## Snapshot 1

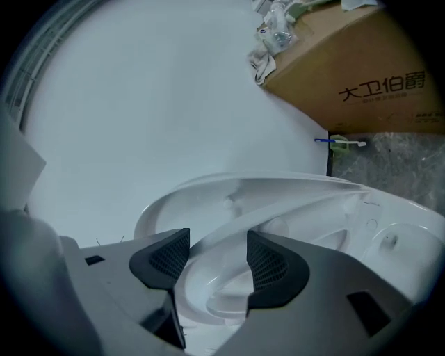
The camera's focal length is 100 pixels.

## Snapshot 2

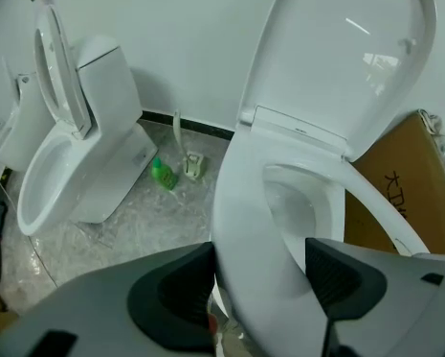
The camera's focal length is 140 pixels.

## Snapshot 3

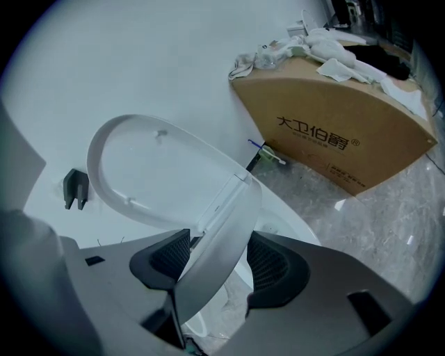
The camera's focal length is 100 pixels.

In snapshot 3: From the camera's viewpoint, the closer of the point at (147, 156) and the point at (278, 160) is the point at (147, 156).
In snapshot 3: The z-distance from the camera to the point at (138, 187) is 0.296 meters.
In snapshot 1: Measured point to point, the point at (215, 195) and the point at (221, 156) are 0.187 meters apart.
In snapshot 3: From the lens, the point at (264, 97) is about 0.370 meters away.
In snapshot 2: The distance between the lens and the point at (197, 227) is 0.712 meters.
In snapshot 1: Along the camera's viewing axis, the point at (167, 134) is 0.270 meters out.
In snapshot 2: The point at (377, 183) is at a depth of 0.435 meters.
